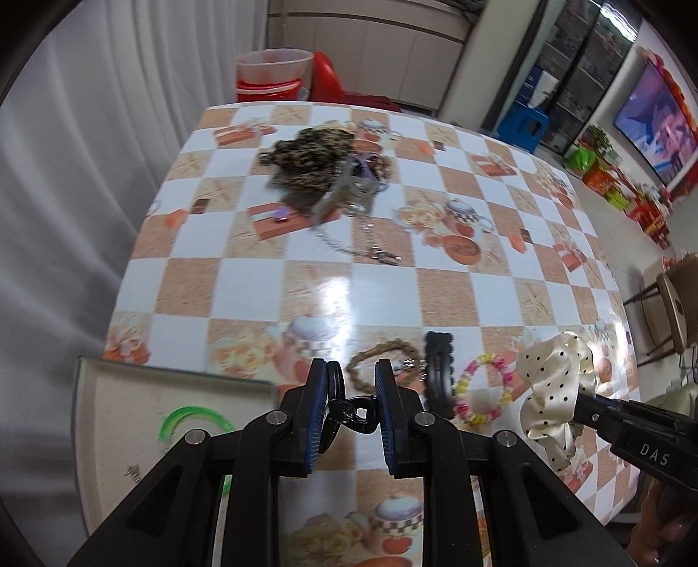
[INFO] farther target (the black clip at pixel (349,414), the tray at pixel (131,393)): tray
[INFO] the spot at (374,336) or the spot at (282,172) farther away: spot at (282,172)
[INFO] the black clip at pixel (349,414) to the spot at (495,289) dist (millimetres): 244
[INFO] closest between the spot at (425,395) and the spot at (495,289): spot at (425,395)
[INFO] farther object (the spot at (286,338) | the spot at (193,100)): spot at (193,100)
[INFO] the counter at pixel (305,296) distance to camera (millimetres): 246
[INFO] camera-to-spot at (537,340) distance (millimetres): 260
